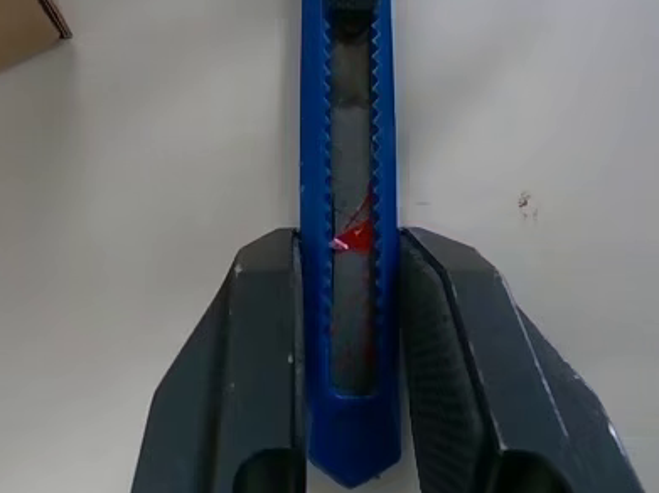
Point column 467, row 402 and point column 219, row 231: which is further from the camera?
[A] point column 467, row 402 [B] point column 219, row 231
[B]
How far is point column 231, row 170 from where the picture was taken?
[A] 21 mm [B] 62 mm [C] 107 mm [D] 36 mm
[C]
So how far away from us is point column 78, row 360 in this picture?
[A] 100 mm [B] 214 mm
[A]
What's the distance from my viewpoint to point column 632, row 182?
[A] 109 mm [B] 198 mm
[A]
